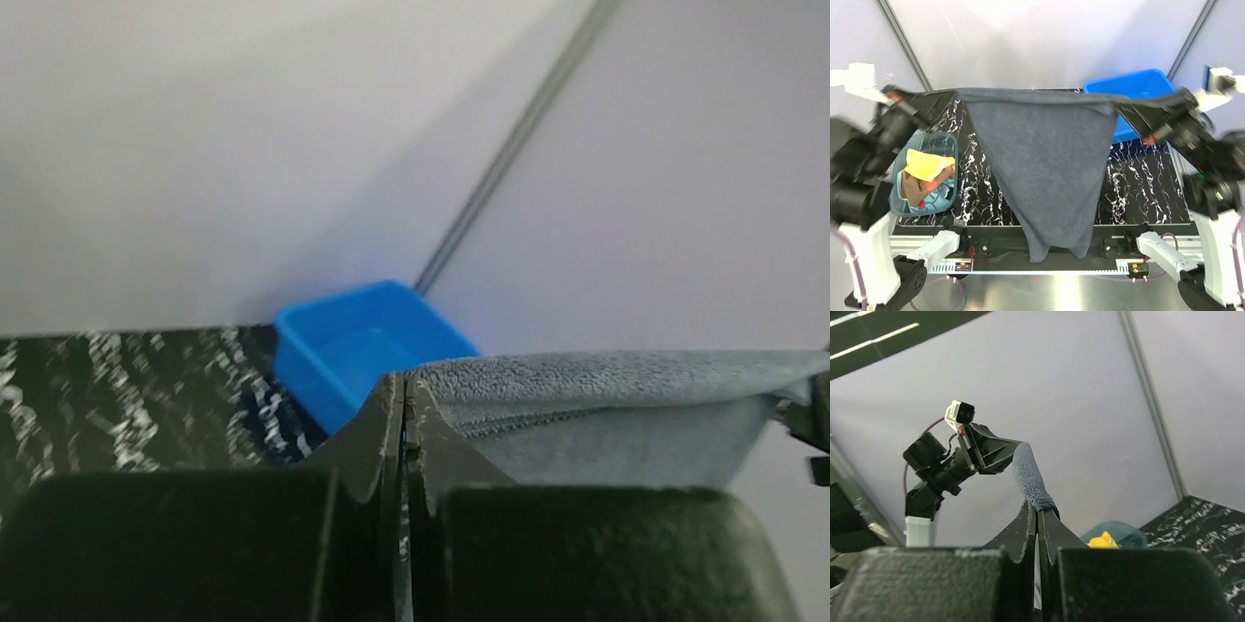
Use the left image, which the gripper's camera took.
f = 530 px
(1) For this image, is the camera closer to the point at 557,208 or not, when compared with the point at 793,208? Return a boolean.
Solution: False
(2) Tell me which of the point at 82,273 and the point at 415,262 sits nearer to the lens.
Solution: The point at 82,273.
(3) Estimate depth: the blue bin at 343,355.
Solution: 42.7 inches.
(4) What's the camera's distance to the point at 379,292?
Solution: 44.8 inches.
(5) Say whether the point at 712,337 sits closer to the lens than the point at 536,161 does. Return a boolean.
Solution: True
